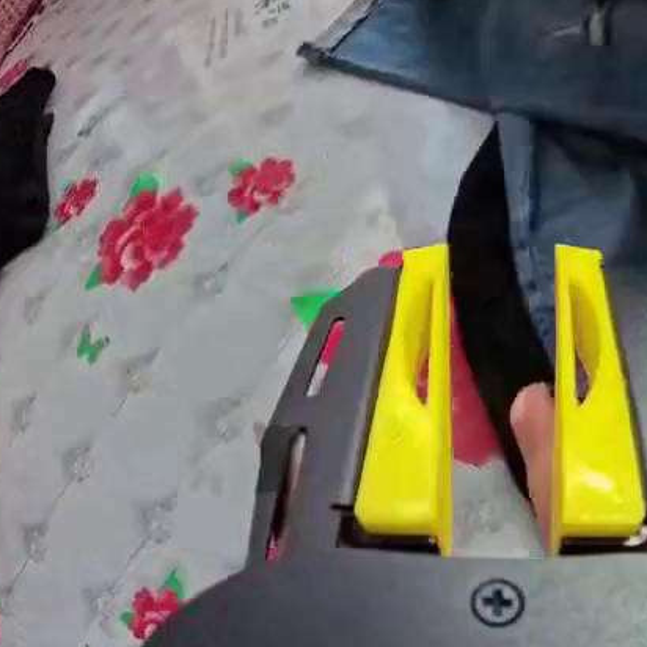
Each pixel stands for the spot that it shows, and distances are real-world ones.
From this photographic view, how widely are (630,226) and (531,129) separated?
13.7 cm

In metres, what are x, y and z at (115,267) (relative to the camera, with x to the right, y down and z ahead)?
(-0.244, -0.056, 0.506)

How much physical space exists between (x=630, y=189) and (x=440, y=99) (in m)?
0.244

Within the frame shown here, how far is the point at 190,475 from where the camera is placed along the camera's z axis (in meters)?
0.381

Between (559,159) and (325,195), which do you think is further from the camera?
(325,195)

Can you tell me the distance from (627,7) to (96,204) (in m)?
0.641

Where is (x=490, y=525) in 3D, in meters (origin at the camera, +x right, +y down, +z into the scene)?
(0.110, 0.149, 0.292)

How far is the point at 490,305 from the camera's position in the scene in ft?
1.087

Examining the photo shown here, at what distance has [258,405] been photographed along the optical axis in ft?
1.256

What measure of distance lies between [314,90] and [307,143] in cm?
9.3

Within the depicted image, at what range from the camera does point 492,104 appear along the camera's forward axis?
0.367 m

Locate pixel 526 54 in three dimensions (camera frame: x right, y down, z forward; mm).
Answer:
(178, -258, 341)

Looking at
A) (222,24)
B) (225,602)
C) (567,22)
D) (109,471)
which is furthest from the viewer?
(222,24)

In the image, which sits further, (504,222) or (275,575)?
(504,222)

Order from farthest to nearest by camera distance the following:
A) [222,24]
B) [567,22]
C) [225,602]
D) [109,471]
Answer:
[222,24]
[109,471]
[567,22]
[225,602]

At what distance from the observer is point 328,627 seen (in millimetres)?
50

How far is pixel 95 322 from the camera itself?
1.591 feet

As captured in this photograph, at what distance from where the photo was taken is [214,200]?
490 mm

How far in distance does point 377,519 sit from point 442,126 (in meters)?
0.450

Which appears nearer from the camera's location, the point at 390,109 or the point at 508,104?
the point at 508,104

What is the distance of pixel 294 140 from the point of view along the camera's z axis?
0.488 m

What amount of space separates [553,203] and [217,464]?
36.2 cm

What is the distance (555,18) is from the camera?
304 millimetres
